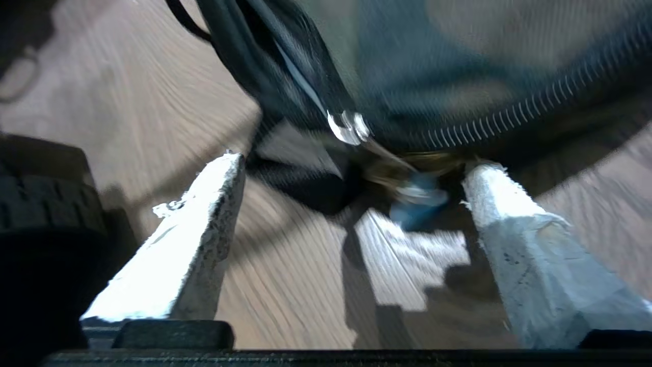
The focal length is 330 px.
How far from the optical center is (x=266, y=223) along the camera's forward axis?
0.983 feet

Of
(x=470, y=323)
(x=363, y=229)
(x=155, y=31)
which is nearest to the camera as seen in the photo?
(x=470, y=323)

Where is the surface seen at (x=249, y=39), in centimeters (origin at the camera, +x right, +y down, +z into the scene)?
(-3.1, -5.7, 12.9)

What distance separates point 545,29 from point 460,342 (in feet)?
0.69

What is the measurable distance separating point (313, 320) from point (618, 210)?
0.760 feet

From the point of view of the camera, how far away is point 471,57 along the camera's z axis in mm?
101

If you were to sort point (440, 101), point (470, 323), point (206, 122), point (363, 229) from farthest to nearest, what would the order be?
1. point (206, 122)
2. point (363, 229)
3. point (470, 323)
4. point (440, 101)

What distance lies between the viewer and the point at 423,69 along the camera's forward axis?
0.347 feet

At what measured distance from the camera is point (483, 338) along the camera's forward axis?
22.8cm

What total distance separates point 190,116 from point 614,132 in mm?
367

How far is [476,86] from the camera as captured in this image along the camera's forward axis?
101mm

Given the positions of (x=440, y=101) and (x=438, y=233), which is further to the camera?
(x=438, y=233)

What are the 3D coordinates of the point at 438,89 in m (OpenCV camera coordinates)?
(0.035, -0.030, 0.104)

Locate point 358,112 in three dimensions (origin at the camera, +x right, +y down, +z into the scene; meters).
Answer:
(0.010, -0.024, 0.111)

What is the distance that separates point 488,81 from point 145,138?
0.37 meters

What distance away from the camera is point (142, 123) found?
1.225ft

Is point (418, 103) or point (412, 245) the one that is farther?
point (412, 245)

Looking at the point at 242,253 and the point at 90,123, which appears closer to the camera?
the point at 242,253

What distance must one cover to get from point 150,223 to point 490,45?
1.147 feet

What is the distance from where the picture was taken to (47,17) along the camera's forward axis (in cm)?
48.3

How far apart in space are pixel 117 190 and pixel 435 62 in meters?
0.38

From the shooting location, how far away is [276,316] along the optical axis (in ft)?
0.92

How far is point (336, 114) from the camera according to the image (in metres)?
0.11
